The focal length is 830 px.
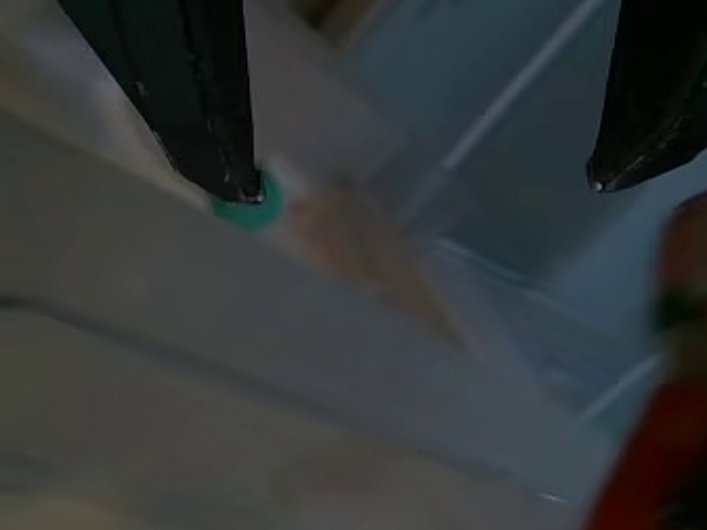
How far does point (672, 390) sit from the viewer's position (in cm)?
14.2

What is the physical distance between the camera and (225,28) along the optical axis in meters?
0.085

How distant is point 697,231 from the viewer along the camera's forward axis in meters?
0.151

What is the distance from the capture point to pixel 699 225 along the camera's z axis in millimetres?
151

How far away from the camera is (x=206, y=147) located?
93mm
